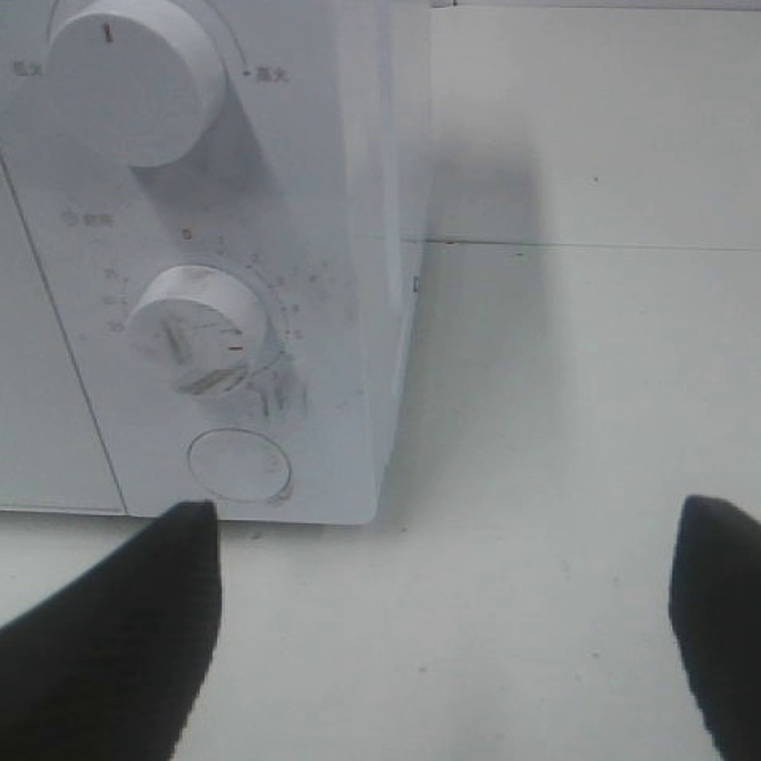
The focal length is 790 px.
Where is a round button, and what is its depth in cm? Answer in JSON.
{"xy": [235, 463], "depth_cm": 27.6}
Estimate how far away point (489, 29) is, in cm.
91.6
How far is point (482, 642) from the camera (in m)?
0.273
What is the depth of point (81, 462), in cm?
28.2
